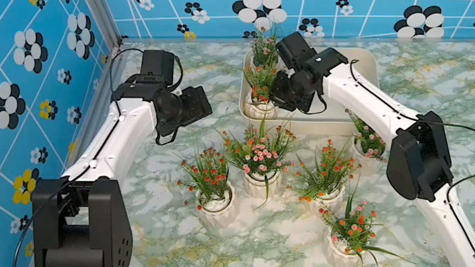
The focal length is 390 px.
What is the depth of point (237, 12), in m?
1.194
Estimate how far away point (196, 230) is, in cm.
87.0
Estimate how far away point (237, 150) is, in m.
0.826
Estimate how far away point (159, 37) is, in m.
1.271
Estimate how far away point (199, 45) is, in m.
1.221
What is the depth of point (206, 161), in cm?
82.5
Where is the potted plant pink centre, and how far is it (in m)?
(259, 154), 0.808 m
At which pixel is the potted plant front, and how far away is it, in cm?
(352, 233), 70.7 cm
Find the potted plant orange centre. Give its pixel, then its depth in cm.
(324, 181), 82.0 cm
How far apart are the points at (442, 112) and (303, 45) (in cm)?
49.0
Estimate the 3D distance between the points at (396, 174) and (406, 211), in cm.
31.0
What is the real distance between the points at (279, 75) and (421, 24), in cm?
57.3
